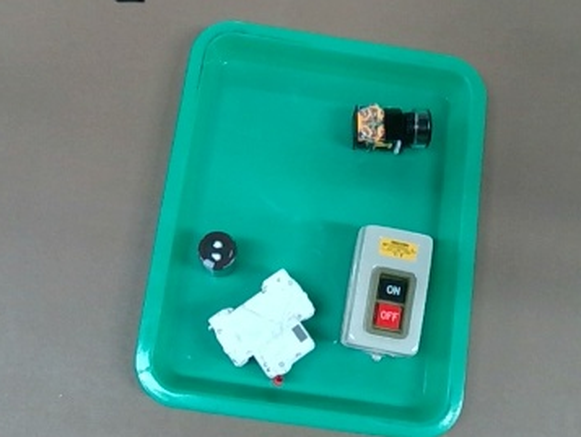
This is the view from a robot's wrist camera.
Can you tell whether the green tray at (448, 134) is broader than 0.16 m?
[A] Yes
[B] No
[A]
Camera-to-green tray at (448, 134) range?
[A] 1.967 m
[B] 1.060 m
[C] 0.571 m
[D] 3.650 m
[C]
